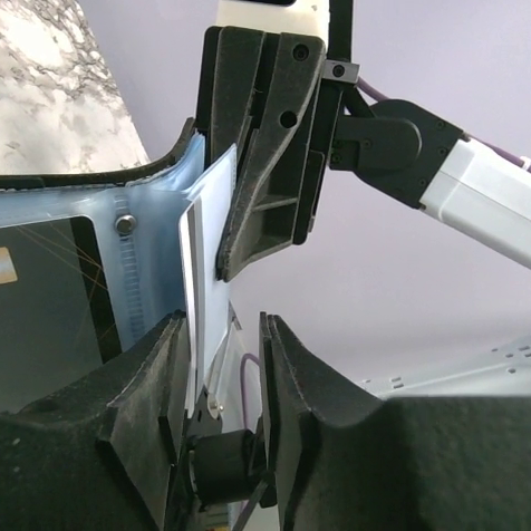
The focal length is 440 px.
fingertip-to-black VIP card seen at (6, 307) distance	69 mm
